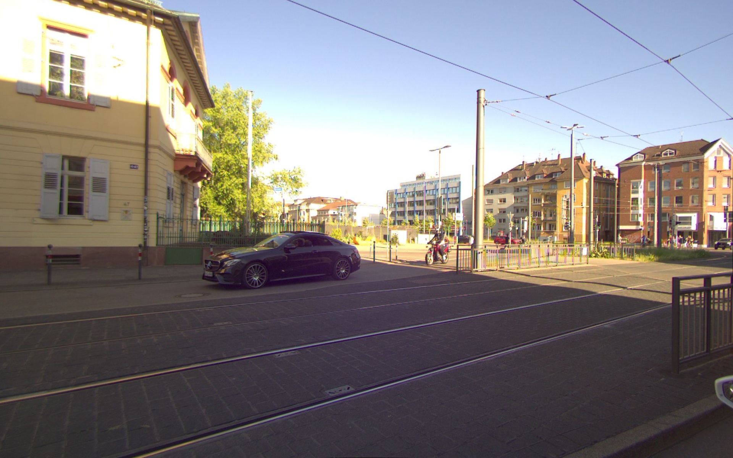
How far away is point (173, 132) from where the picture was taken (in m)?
16.4

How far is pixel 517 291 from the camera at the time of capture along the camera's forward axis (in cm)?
863

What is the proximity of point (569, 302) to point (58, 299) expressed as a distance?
1018 cm

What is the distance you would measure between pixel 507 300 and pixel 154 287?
8199 mm

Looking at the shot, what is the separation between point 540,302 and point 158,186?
1378 centimetres

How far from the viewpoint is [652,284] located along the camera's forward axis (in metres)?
10.4

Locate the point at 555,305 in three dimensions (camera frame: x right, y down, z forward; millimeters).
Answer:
(3552, 1349, 7167)

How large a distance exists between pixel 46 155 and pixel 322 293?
10.9 m

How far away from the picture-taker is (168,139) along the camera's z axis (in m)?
15.7

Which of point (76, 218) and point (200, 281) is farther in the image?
point (76, 218)

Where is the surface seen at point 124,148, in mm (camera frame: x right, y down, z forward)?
(-8738, -2857, 13405)

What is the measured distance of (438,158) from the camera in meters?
33.7

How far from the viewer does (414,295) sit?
26.7 ft

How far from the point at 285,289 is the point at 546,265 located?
36.8 ft

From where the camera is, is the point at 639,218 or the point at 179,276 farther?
the point at 639,218

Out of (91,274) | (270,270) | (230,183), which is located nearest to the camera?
(270,270)

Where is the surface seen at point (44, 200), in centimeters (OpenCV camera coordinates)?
(-1049, -99, 1216)

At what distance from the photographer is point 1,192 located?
11.7m

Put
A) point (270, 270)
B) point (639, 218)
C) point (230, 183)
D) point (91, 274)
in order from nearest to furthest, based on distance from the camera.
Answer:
point (270, 270) → point (91, 274) → point (230, 183) → point (639, 218)

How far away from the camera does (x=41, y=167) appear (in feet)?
39.9

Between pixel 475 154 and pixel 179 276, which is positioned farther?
pixel 475 154

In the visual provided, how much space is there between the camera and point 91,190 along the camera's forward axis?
1288 centimetres

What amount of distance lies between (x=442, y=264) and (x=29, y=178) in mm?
14679
